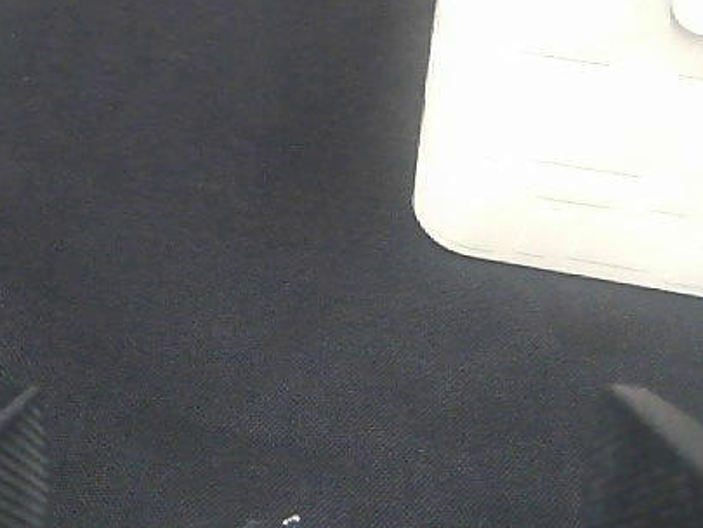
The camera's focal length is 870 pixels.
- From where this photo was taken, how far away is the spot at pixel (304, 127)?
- 49.0 centimetres
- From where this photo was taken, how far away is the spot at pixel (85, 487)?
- 35.6 centimetres
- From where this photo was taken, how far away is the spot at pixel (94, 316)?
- 40.2 centimetres
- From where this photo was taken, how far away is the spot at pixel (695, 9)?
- 28.5 centimetres
